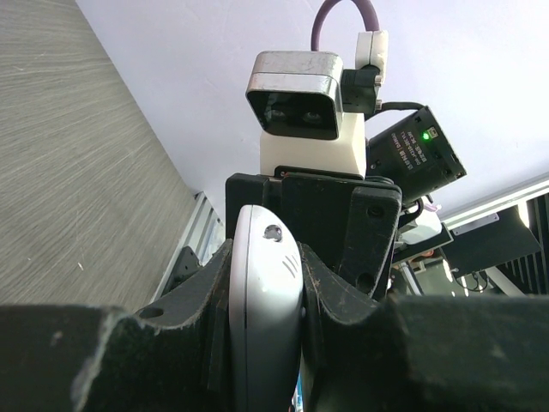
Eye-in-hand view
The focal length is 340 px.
(1) I need to know if the surface at column 217, row 217 is closer than 560 mm to the camera. Yes or no?
Solution: No
(2) Is the surface at column 232, row 267 nearer to the point the photo was taken from than the surface at column 459, row 106? Yes or no?
Solution: Yes
(3) Which of the surface at column 83, row 41 and the slim white plastic remote control seen at column 262, row 334 is the camera farther from?
Solution: The surface at column 83, row 41
(4) is the surface at column 101, row 77 nearer to camera compared to the surface at column 222, row 322
Yes or no?
Solution: No
(5) How distant is the surface at column 459, row 106 from the slim white plastic remote control seen at column 262, row 334?
Solution: 731 mm
(6) How far does the camera sit from the surface at column 311, row 279?
Solution: 99 mm
